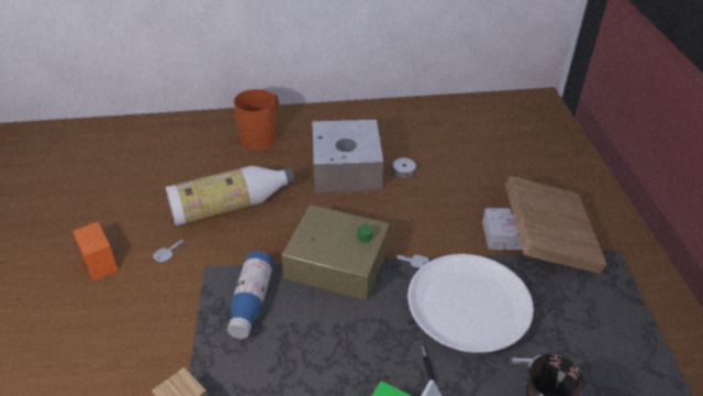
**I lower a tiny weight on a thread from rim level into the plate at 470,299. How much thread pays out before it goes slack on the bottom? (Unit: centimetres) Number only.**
1.6

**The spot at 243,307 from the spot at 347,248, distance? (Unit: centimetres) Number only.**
17.9

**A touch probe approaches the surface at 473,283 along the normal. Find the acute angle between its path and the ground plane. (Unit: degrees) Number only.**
90

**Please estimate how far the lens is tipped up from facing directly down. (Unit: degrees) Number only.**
48

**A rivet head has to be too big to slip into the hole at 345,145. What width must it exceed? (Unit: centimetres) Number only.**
3.9

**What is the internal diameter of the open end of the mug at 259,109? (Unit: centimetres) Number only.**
7.5

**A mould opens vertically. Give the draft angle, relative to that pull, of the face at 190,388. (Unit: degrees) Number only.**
90

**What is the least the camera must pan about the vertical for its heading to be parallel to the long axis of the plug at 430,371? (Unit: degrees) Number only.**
10

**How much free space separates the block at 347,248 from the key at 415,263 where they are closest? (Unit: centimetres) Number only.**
1.9

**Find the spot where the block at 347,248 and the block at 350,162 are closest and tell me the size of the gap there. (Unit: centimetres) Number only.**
9.1

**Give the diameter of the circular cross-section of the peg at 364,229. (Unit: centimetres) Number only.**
2.3

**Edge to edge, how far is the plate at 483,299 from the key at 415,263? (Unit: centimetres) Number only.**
1.2

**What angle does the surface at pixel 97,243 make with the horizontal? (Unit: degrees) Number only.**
1

